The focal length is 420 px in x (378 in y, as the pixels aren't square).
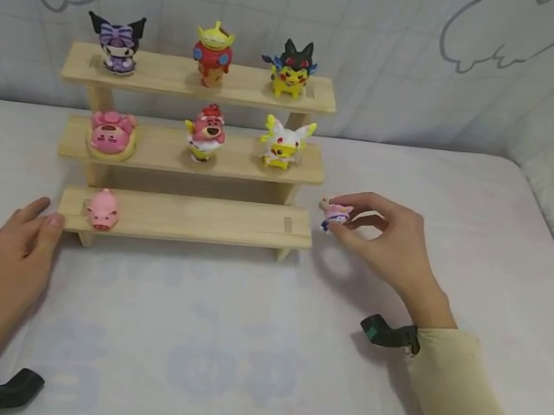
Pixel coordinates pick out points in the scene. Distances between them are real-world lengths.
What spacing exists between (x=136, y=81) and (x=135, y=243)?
0.21 meters

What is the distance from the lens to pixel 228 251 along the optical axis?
539 millimetres

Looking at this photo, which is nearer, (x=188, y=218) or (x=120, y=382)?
(x=120, y=382)

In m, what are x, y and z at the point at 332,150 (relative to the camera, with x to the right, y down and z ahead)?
(0.092, -0.104, 0.712)

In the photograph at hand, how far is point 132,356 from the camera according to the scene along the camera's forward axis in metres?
0.44

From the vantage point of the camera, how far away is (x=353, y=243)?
0.48 metres

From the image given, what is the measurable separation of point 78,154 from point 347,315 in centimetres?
37.8

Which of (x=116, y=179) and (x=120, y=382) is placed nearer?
(x=120, y=382)

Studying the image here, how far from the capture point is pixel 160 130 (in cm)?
50.6

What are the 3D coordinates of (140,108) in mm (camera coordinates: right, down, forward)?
(-202, -162, 626)

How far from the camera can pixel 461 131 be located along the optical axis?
2.486 feet

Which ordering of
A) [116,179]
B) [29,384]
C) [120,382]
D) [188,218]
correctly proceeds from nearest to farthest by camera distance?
[29,384] → [120,382] → [188,218] → [116,179]

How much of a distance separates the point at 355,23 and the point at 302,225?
28.0 centimetres

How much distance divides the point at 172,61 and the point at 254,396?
0.41 meters

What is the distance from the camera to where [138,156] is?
47.1 cm

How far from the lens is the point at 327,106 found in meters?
0.49

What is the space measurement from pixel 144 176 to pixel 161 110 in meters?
0.13

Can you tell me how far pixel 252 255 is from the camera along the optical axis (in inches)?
21.26

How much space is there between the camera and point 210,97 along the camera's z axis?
0.47 metres

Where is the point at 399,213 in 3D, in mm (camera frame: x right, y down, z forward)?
(137, 8, 483)

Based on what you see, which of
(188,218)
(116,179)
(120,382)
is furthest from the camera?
(116,179)

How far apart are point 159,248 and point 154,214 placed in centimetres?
5.6
